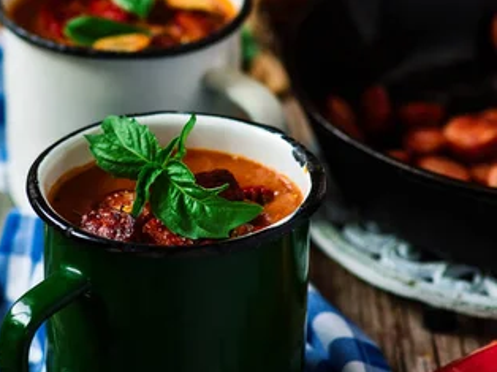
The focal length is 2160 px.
Find the distance between the green enamel mug near [166, 312] and the camera.
(1) 30 cm
(2) 60 cm
=> (2)
how long is the mug rim near [189, 249]
(1) 8 cm
(2) 4 cm
(3) 18 cm
=> (1)
I'd like the distance from the camera to the white enamel mug near [111, 75].
(1) 45 cm
(2) 71 cm
(3) 110 cm
=> (2)
